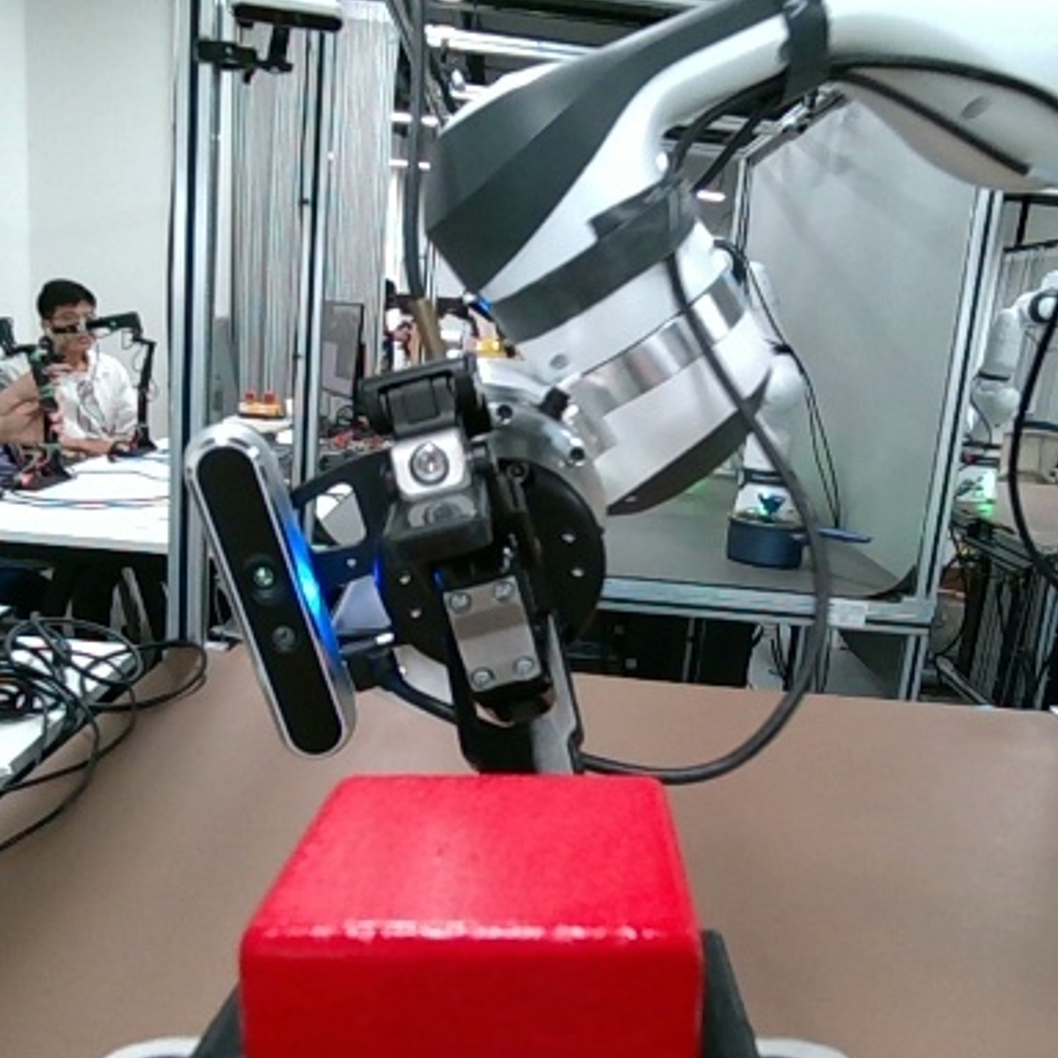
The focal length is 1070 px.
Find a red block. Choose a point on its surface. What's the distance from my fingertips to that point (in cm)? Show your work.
Where the fingertips would meet: pixel (492, 986), depth ≈ 16.4 cm
Red block: pixel (475, 976), depth ≈ 10.6 cm
Ahead = object depth − fingertip depth = 10.6 − 16.4 = -5.8 cm
Right of the fingertips ≈ 0.2 cm
Down from the fingertips ≈ -2.3 cm
Straight-line distance = √(ahead² + right² + down²) = √((-5.8)² + 0.2² + (-2.3)²) = 6.2 cm
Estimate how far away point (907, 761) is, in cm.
123.7
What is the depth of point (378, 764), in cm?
107.5
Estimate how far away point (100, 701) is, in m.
1.194
